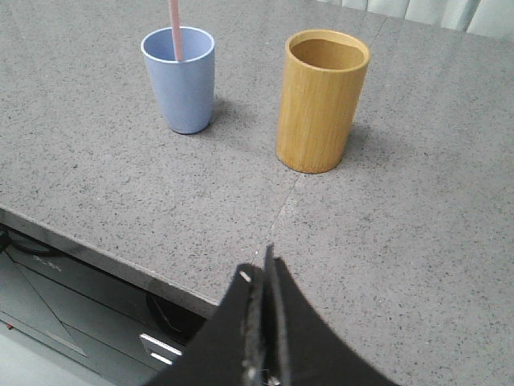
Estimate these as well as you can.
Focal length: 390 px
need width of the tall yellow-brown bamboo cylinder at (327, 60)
7.5 cm

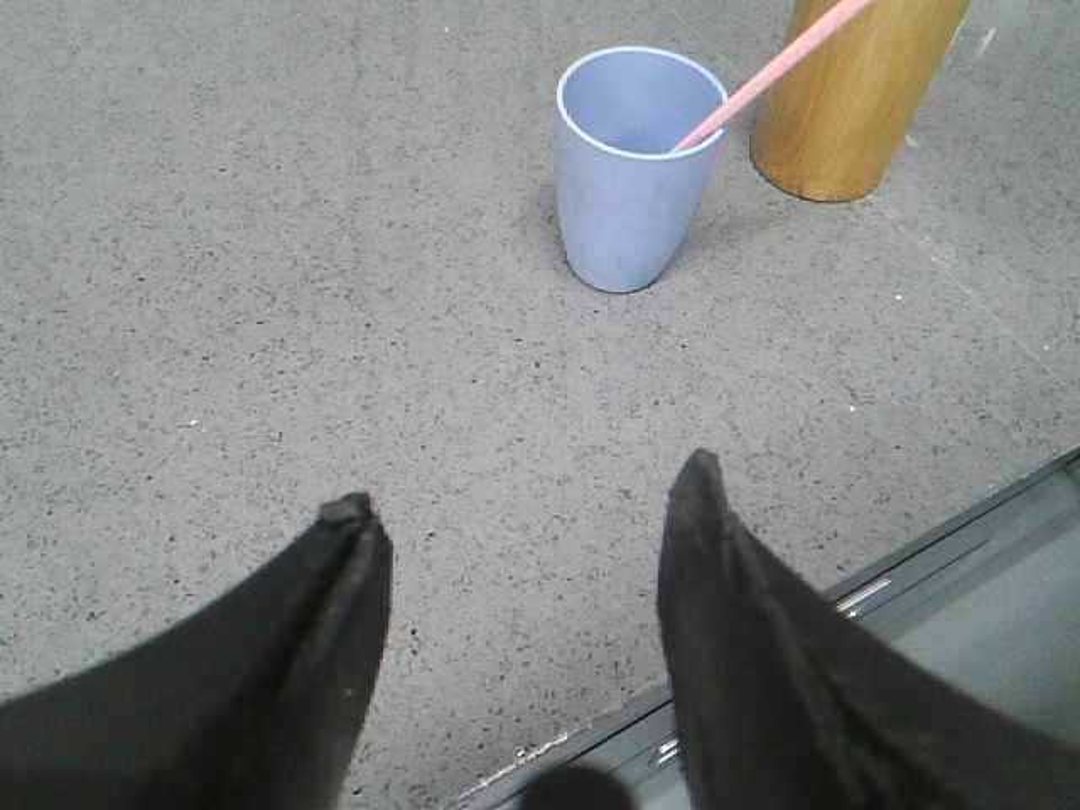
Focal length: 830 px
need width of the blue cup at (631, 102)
6.9 cm

